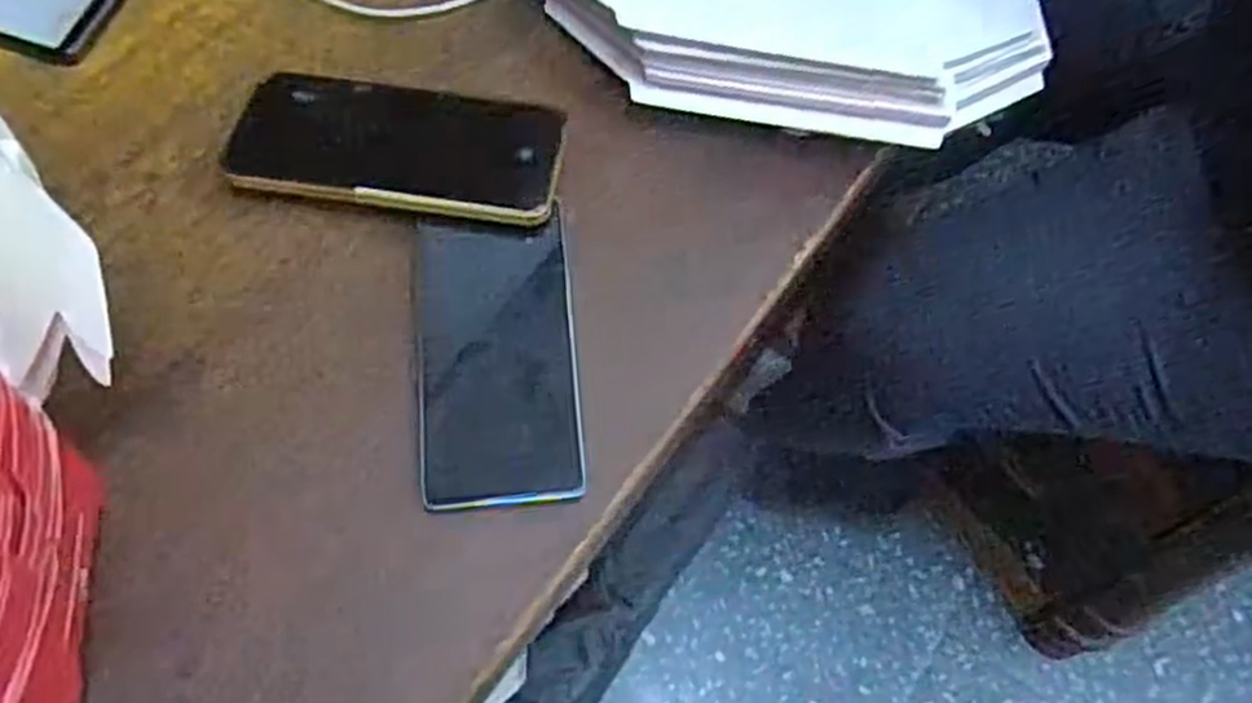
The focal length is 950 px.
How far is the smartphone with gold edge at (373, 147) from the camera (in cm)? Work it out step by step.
Edge pixels: (234, 124), (559, 168)
Real size across the line of sight ≈ 17.3 cm
Size in the image = sqrt((559 - 234)^2 + (168 - 124)^2) = 328 px
Distance from the camera = focal length * real size / size in the image = 950 * 17.3 / 328 = 50.1 cm
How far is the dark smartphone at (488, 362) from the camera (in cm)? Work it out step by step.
Edge pixels: (490, 226), (504, 506)
Real size across the line of sight ≈ 13.7 cm
Size in the image = sqrt((504 - 490)^2 + (506 - 226)^2) = 280 px
Distance from the camera = focal length * real size / size in the image = 950 * 13.7 / 280 = 46.5 cm
